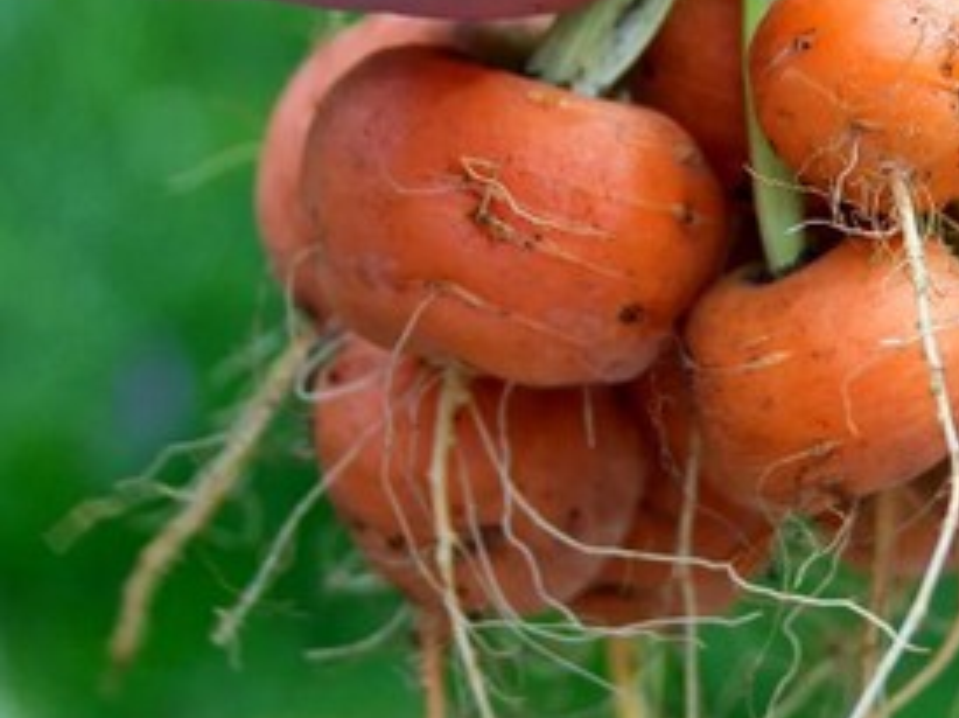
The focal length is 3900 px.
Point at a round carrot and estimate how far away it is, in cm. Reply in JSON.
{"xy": [509, 218], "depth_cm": 38.3}
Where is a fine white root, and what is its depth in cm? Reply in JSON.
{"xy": [925, 586], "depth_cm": 36.2}
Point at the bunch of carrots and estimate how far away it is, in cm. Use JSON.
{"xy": [803, 267], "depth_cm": 38.3}
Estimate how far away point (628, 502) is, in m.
0.406
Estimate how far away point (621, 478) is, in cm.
40.5
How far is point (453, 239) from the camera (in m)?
0.383
